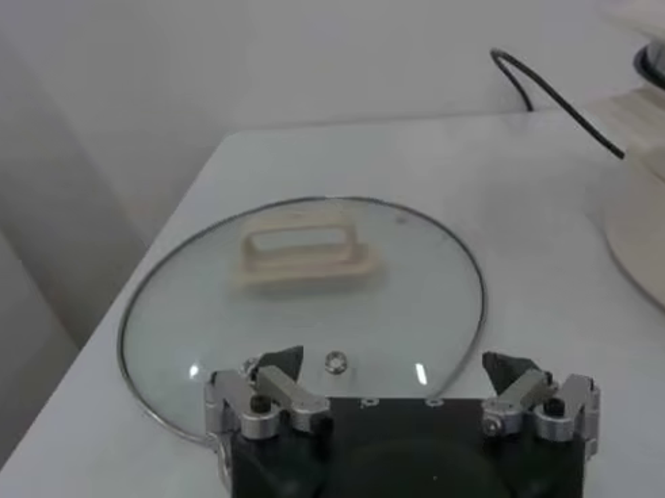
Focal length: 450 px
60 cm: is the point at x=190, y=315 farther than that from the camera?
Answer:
no
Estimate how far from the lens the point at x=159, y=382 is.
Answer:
29.2 cm
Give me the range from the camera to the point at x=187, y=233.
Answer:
44.4 cm
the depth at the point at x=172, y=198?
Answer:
71.8 cm
